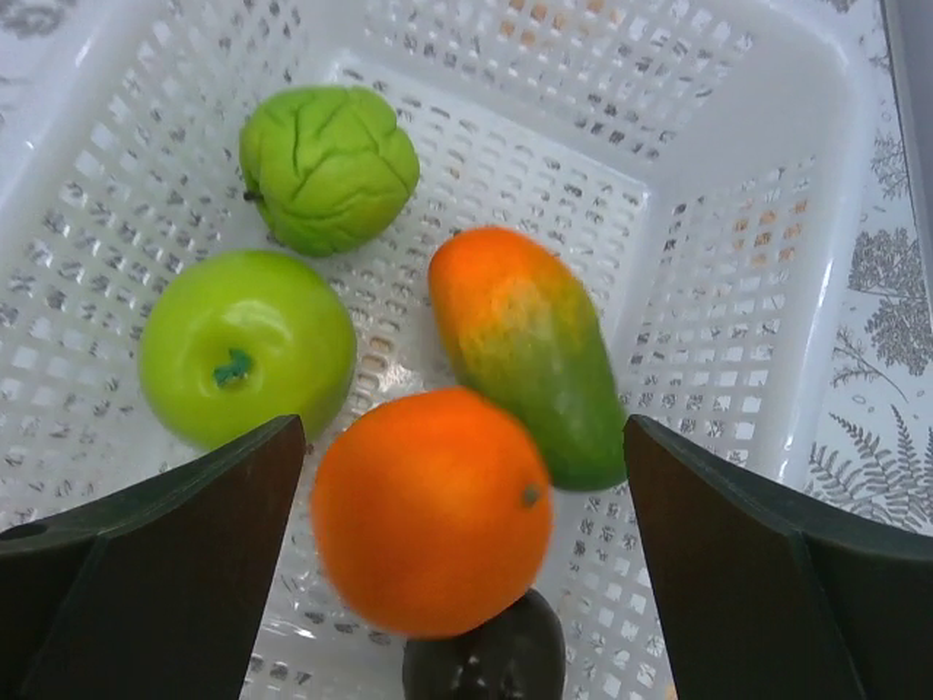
Is the claim 'the green apple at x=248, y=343 is not on the left side of the photo' correct? Format: JSON
Answer: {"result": "no"}
If this photo were rotated 180 degrees, would the green apple end up left of centre? Format: JSON
Answer: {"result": "no"}
Scanning the photo from top to bottom, do you reach the bumpy green fruit at x=328, y=161 after the green apple? Format: JSON
Answer: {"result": "no"}
